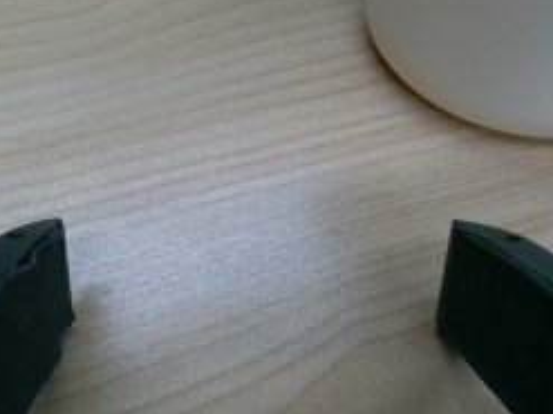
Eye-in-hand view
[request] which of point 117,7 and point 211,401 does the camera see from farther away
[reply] point 117,7
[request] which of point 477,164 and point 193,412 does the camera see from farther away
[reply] point 477,164
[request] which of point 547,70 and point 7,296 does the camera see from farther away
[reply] point 547,70
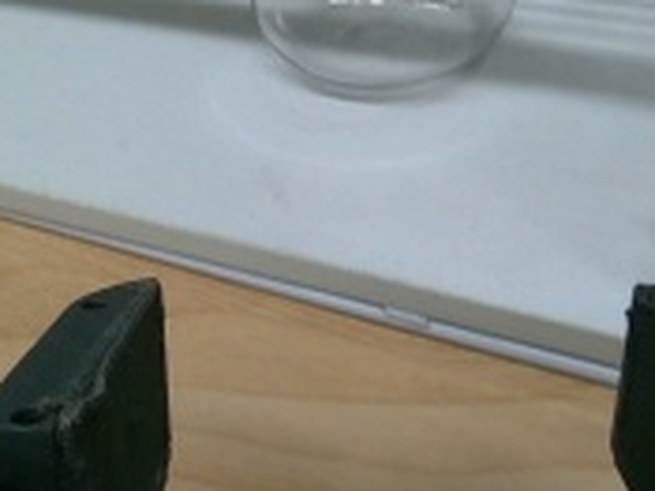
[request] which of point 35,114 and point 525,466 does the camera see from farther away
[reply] point 35,114
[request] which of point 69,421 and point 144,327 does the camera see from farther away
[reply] point 144,327
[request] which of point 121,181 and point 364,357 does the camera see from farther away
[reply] point 121,181
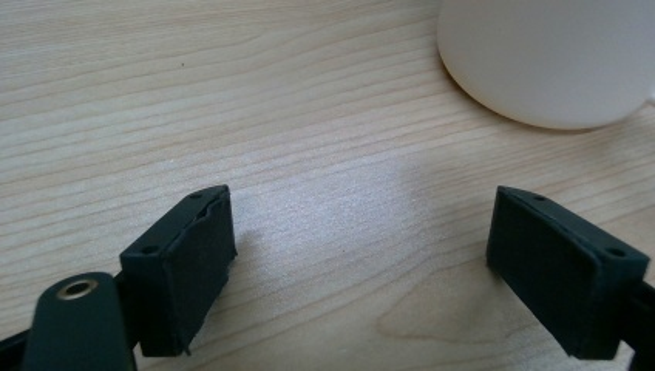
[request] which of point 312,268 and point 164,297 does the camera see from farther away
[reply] point 312,268
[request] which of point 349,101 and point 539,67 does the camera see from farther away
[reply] point 349,101
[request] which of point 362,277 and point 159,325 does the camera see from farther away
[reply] point 362,277
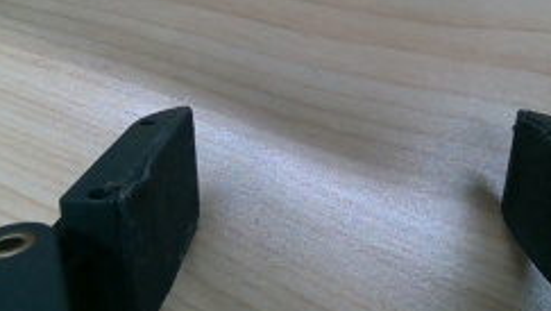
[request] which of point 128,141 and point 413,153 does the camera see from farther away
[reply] point 413,153
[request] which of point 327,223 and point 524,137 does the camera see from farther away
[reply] point 327,223
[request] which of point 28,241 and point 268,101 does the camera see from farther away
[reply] point 268,101
